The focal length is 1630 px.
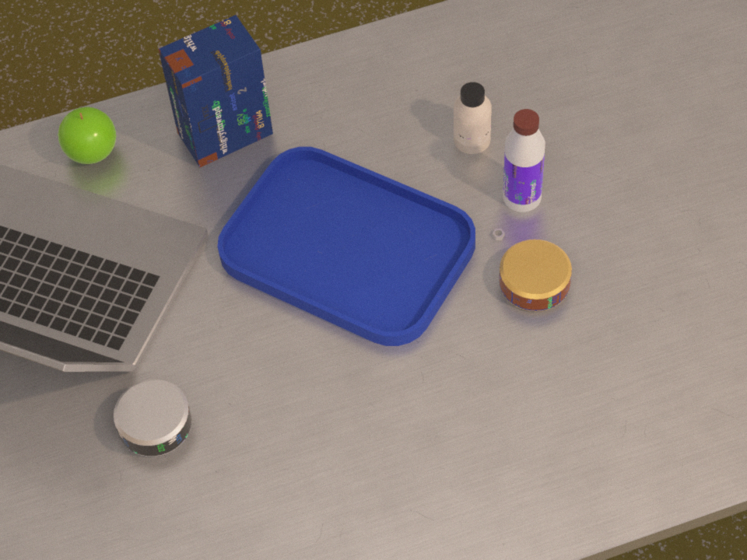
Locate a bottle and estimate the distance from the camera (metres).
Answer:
[524, 162], 1.929 metres

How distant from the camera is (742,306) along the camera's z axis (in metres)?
1.92

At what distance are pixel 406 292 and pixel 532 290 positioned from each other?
15.3 cm

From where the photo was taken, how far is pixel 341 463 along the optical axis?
183.1 cm

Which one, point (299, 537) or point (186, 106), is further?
point (186, 106)

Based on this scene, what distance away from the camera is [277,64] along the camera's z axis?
216.1cm

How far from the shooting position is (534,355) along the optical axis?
1897mm

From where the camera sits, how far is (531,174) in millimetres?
1949

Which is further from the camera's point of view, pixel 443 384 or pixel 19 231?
pixel 19 231

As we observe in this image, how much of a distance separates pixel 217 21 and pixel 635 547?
1918 mm

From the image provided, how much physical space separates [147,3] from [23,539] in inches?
73.18

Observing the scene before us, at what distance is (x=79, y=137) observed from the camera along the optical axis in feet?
6.66

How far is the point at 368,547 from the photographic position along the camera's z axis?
1.77m

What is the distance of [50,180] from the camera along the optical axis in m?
2.06

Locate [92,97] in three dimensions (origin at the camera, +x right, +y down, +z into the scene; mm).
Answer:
(-568, -369, 3300)

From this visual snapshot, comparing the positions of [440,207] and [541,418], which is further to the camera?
[440,207]

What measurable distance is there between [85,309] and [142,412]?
0.18 m

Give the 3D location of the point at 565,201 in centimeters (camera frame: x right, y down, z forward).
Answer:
(23.7, -9.8, 201.7)
